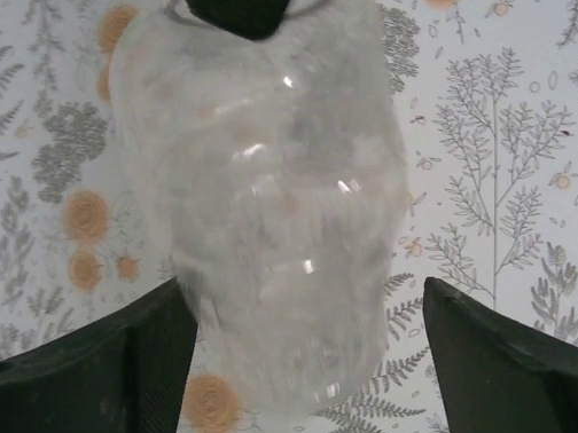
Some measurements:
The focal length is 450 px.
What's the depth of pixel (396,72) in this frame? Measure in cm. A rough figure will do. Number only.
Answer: 30
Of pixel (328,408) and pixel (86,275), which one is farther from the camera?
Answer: pixel (86,275)
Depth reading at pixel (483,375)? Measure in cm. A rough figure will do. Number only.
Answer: 10
